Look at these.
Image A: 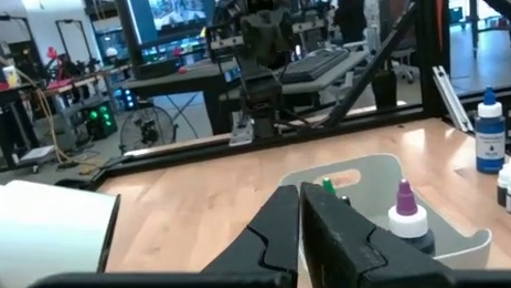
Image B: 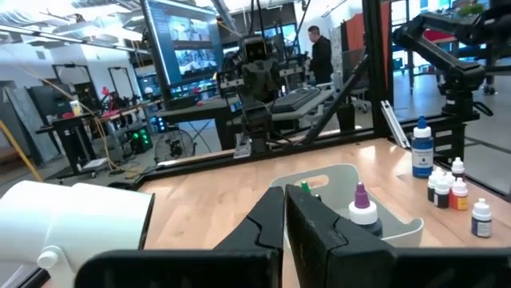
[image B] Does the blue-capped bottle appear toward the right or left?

right

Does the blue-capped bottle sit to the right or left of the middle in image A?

right

